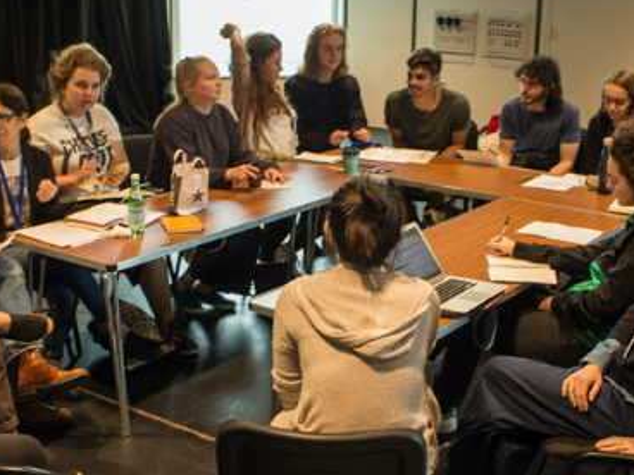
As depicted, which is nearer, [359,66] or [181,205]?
[181,205]

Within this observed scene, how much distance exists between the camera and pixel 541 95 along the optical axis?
4839 mm

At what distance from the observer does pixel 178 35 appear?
8.15 m

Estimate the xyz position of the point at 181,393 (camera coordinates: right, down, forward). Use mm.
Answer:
(-535, 616, 3514)

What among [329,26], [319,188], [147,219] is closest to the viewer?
[147,219]

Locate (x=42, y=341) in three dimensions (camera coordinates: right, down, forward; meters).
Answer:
(-1.02, 0.39, 3.30)

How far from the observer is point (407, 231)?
2.85 meters

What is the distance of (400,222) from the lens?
2076 mm

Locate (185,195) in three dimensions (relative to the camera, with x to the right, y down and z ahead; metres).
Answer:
(-0.53, -0.17, 3.59)

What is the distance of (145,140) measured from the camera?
15.1ft

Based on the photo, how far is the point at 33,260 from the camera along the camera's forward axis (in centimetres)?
344

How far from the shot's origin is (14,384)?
3.09 m

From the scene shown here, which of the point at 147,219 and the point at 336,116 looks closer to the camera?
the point at 147,219

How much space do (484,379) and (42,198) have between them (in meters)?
1.98

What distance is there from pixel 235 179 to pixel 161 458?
60.0 inches

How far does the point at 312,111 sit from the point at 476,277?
2453mm

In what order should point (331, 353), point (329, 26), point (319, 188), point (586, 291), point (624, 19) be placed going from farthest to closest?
point (624, 19)
point (329, 26)
point (319, 188)
point (586, 291)
point (331, 353)

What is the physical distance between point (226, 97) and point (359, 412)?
664cm

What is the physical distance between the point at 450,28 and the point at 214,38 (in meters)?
2.14

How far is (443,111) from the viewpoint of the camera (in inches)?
204

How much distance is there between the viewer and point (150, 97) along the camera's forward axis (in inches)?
312

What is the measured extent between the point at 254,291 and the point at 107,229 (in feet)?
4.29

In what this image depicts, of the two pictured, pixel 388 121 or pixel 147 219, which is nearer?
pixel 147 219
